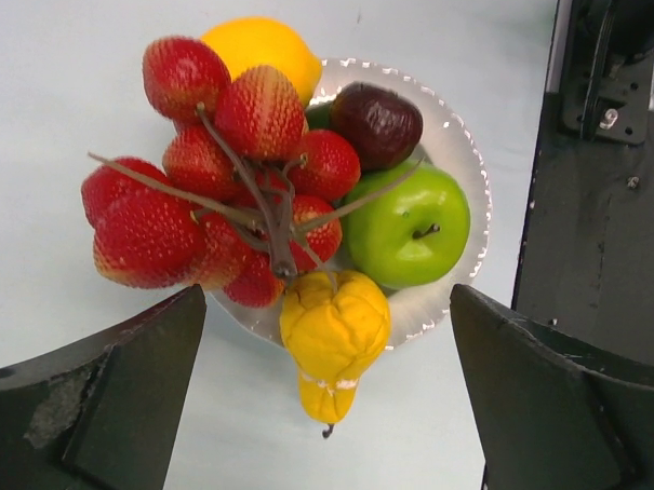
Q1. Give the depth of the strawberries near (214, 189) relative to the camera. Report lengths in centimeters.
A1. 16.7

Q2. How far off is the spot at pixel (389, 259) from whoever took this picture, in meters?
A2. 0.232

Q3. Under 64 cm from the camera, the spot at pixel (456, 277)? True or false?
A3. true

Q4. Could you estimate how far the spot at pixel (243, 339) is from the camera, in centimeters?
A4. 30.0

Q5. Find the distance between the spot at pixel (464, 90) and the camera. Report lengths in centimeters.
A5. 34.1

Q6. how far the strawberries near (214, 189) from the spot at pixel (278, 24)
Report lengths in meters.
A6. 0.138

